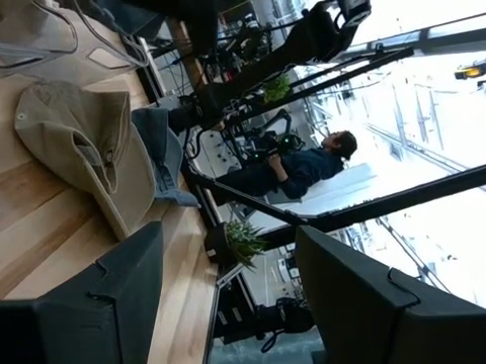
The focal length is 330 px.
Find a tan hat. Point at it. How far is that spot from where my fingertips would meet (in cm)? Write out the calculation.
Where the fingertips would meet: pixel (242, 242), depth ≈ 11.0 cm
Tan hat: pixel (93, 161), depth ≈ 35.6 cm
Ahead = object depth - fingertip depth = 35.6 - 11.0 = 24.6 cm
Right of the fingertips ≈ -13.8 cm
Down from the fingertips ≈ -4.5 cm
Straight-line distance = √(ahead² + right² + down²) = √(24.6² + (-13.8)² + (-4.5)²) = 28.6 cm
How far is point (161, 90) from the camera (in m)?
0.805
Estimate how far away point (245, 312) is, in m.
0.932
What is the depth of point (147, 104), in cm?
74.5
